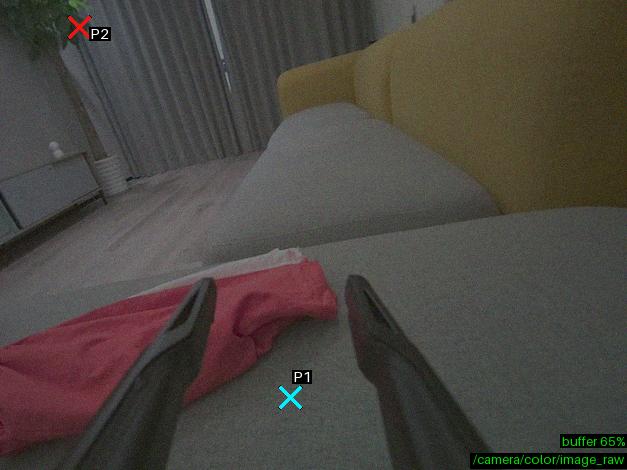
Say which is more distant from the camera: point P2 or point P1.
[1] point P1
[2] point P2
2
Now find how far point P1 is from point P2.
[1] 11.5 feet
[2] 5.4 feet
1
